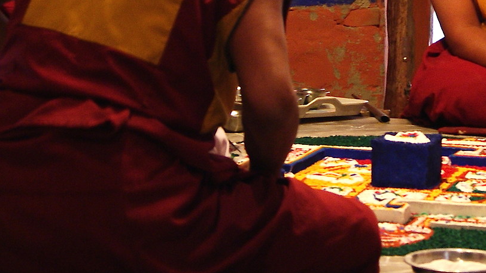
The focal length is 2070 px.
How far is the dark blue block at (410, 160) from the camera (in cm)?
398.1
